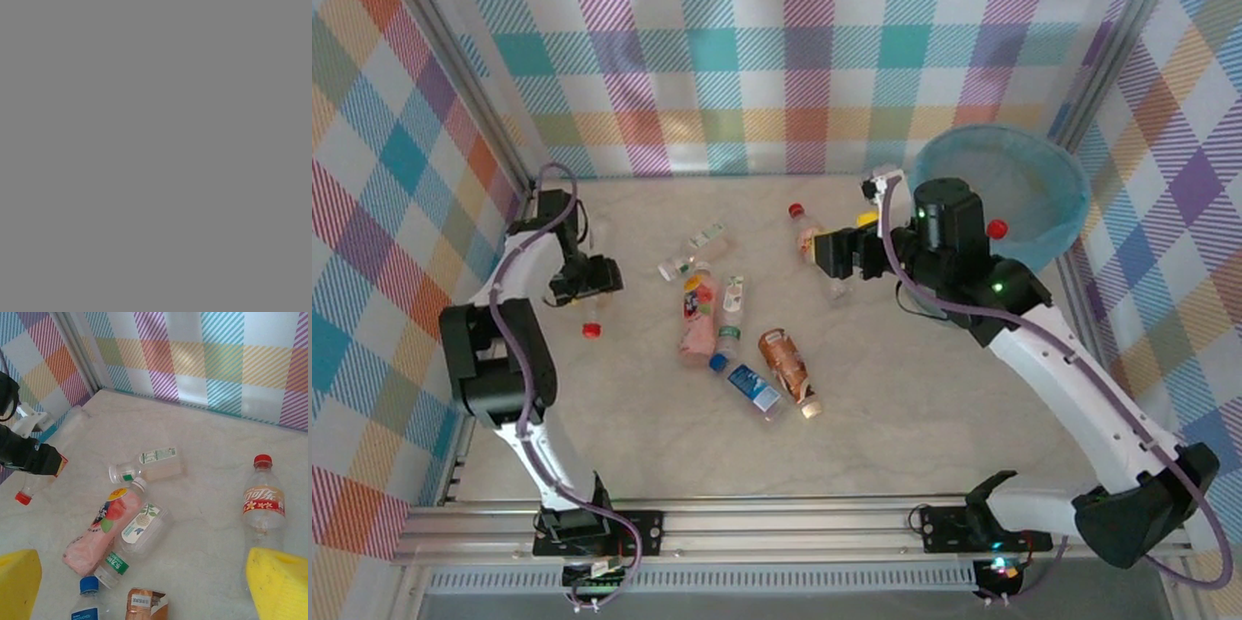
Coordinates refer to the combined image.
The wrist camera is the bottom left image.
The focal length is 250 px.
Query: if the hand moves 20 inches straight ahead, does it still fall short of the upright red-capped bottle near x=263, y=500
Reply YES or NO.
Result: NO
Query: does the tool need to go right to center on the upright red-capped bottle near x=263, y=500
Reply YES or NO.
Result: YES
